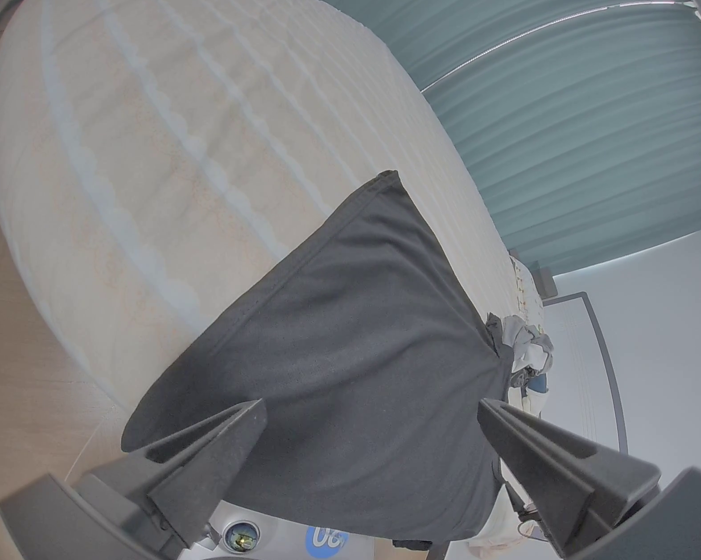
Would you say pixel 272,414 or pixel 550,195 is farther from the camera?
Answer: Pixel 550,195.
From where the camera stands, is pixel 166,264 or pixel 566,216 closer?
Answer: Pixel 166,264.
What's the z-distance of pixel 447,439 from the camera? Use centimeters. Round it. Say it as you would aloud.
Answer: Twenty-six centimetres.
